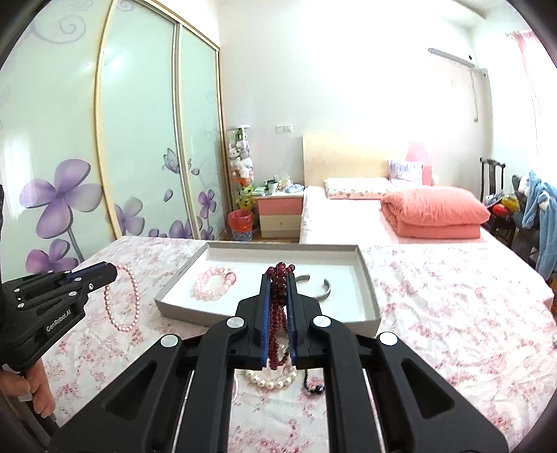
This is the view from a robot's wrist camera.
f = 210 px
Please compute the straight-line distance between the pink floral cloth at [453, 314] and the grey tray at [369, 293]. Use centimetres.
15 centimeters
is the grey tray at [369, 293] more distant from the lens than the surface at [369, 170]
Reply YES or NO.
NO
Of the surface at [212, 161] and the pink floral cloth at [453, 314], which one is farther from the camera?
The surface at [212, 161]
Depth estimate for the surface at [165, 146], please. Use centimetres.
133 centimeters
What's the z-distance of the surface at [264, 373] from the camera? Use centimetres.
20 centimeters
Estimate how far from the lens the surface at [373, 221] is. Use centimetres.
135 centimeters
